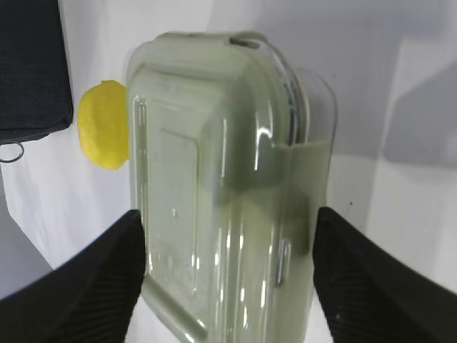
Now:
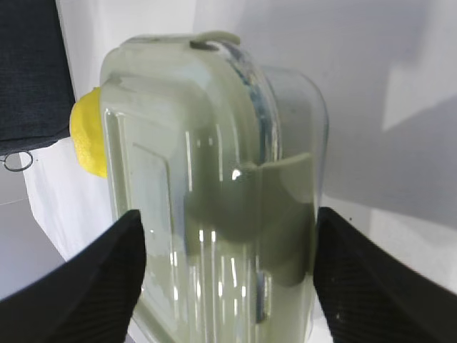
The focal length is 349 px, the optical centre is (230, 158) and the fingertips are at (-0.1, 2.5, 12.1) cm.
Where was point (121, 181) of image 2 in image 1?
[144, 164]
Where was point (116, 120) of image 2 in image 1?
[143, 107]
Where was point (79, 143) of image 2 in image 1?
[86, 132]
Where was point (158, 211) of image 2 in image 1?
[183, 189]
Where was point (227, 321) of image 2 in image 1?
[248, 286]
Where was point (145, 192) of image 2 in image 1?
[170, 173]
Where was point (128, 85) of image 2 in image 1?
[162, 75]
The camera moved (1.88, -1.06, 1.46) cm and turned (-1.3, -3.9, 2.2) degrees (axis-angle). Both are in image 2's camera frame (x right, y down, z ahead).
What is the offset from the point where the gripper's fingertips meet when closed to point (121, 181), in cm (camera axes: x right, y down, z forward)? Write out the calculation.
In image 1: (144, 164)
Lens distortion: small
Corrected for the turn = (144, 164) rotated by (1.3, 3.9, -2.2) degrees = (169, 159)
Shift in x = 169 - 121 = 48 px
Pixels from centre = 169 - 230 = -61 px
Depth = (focal length × move right - pixels from centre × move ahead) / shift = (349 × 1.88 - (-61) × 1.46) / 48 = (656.12 - (-89.06)) / 48 = 745.18 / 48 = 15.5 cm
Right of the camera = (x - centre x) × depth / focal length = (121 - 230) × 15.5 / 349 = -4.8 cm
Down from the camera = (y - centre y) × depth / focal length = (181 - 158) × 15.5 / 349 = 1.0 cm
Offset = (right, down, depth) - fingertips = (-4.8, 1.0, 15.5) - (-0.1, 2.5, 12.1) = (-4.7, -1.5, 3.4) cm
Between the fingers? no
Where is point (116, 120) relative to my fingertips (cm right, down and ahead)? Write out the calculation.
In image 1: (143, 107)
Lens distortion: small
Corrected for the turn = (143, 107) rotated by (1.3, 3.9, -2.2) degrees = (166, 103)
Shift in x = 166 - 116 = 50 px
Pixels from centre = 166 - 230 = -64 px
Depth = (focal length × move right - pixels from centre × move ahead) / shift = (349 × 1.88 - (-64) × 1.46) / 50 = (656.12 - (-93.44)) / 50 = 749.56 / 50 = 15.0 cm
Right of the camera = (x - centre x) × depth / focal length = (116 - 230) × 15.0 / 349 = -4.9 cm
Down from the camera = (y - centre y) × depth / focal length = (120 - 158) × 15.0 / 349 = -1.6 cm
Offset = (right, down, depth) - fingertips = (-4.9, -1.6, 15.0) - (-0.1, 2.5, 12.1) = (-4.8, -4.1, 2.9) cm
Between the fingers? no
